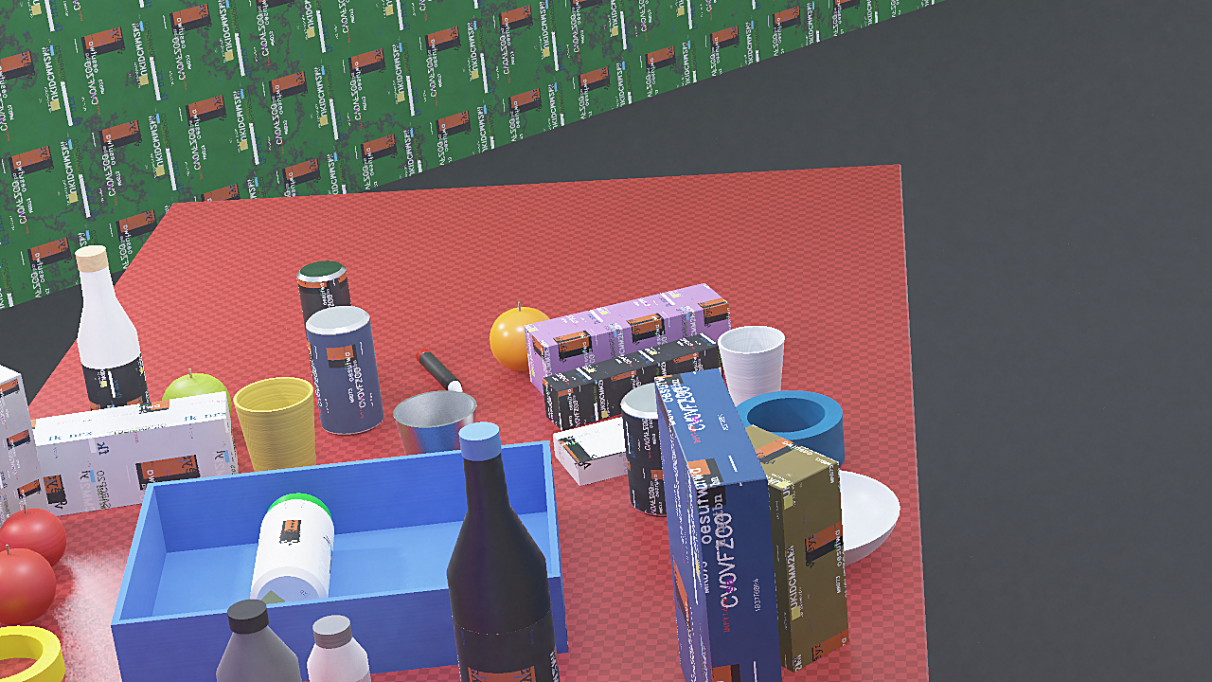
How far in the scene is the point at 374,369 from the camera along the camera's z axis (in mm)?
2450

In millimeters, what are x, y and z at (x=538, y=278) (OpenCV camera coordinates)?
(-80, -73, 2800)

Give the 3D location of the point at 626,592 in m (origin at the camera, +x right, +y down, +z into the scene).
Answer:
(0.018, 0.224, 2.114)

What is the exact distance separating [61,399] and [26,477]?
0.351m

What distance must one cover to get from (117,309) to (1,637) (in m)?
0.414

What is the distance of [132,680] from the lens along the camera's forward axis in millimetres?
2017

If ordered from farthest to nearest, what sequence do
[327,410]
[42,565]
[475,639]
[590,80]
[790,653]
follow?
[590,80]
[327,410]
[42,565]
[790,653]
[475,639]

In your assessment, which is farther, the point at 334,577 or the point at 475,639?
the point at 334,577

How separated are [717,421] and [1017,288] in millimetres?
2697

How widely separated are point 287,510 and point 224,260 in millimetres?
845

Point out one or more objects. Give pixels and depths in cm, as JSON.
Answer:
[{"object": "bottle", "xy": [336, 653], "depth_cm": 189.0}, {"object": "box", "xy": [619, 376], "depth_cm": 243.0}]

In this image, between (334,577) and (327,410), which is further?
(327,410)

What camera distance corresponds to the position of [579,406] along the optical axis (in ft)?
7.945

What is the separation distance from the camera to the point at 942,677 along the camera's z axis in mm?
3232

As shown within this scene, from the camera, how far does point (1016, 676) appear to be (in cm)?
321.8

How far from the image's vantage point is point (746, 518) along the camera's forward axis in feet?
5.645

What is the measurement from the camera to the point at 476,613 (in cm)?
177.4

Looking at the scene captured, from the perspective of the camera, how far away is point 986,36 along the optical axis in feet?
19.091
